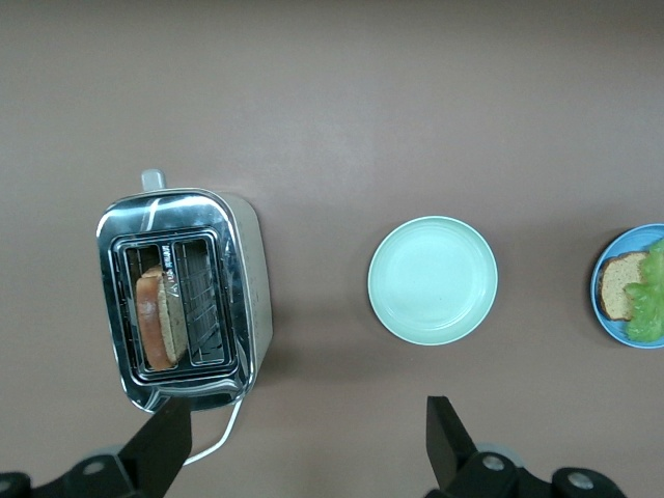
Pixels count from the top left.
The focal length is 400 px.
depth at point (189, 88): 58.6 centimeters.
point (523, 215) distance to camera: 62.5 centimeters.
point (227, 273) or point (169, 24) in front: Point (227, 273).
est. distance point (120, 151) to point (189, 88): 13.8 centimeters.
lens-to-point (120, 151) distance: 59.2 centimeters.
